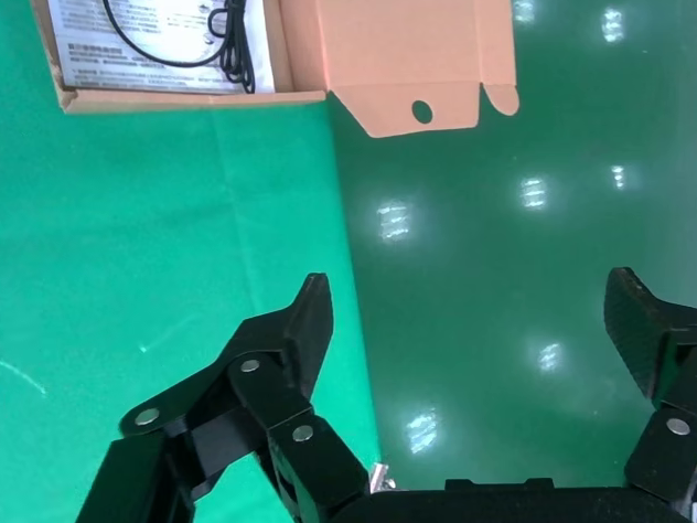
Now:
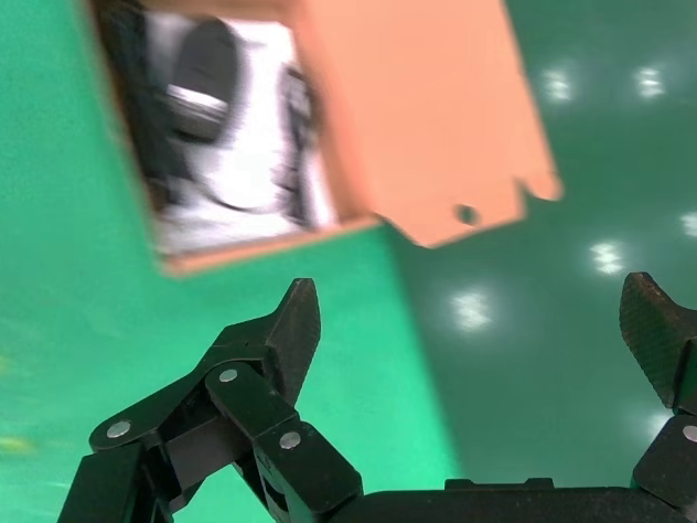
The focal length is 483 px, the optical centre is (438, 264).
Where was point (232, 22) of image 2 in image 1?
out of view
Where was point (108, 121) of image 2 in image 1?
out of view
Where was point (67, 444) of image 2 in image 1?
out of view
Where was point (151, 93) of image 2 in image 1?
out of view
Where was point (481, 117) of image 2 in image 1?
[453, 8]
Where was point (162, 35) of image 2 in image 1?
out of view
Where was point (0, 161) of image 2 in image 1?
out of view
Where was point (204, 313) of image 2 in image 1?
[106, 162]
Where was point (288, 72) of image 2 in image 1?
out of view
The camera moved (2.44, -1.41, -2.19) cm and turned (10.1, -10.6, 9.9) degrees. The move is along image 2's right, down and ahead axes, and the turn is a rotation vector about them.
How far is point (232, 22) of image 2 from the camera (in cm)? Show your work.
Match in image 1: out of view, so can't triangulate
Depth by eye ≈ 45.5 cm
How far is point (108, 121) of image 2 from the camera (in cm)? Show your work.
Match in image 1: out of view, so can't triangulate
Depth by eye ≈ 40.2 cm
